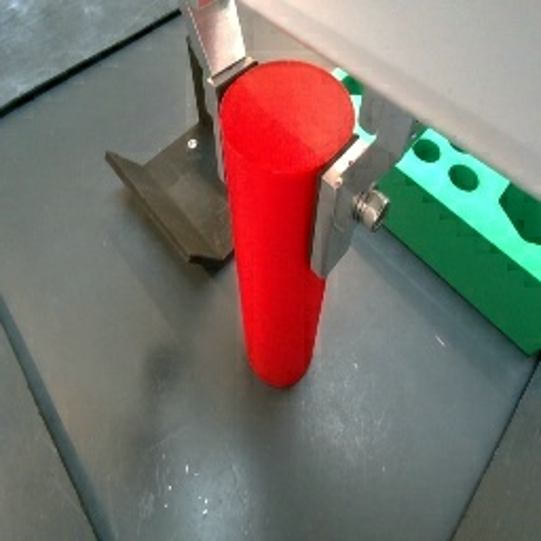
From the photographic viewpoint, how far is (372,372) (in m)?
0.234

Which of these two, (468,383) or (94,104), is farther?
(94,104)

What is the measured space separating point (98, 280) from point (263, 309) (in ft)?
0.553

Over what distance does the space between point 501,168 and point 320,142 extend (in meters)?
0.062

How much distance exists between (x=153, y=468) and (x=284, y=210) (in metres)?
0.162

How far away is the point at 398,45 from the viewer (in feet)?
0.226

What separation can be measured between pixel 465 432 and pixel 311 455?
103 millimetres

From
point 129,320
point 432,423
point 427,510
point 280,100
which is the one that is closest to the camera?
point 280,100

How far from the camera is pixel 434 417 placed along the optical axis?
22.0 centimetres

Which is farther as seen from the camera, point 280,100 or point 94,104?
point 94,104

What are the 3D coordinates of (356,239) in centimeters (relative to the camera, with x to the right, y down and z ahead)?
(7.9, -2.0, 28.4)

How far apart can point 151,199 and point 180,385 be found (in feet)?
0.373

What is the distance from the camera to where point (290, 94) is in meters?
0.128

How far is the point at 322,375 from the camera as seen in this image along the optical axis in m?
0.234

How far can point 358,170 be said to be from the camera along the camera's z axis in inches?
4.27

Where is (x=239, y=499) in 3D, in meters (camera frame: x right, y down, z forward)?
(-0.015, 0.106, 0.201)

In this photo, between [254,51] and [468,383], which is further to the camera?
[254,51]

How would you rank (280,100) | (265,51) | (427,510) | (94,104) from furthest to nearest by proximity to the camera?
(265,51)
(94,104)
(427,510)
(280,100)

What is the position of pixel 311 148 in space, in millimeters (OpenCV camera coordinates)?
(17, -32, 115)

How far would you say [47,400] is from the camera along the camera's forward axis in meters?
0.228

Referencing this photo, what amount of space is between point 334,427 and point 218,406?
0.259 ft

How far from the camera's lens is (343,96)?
0.127 meters

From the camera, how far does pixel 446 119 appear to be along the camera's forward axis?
6.7 cm
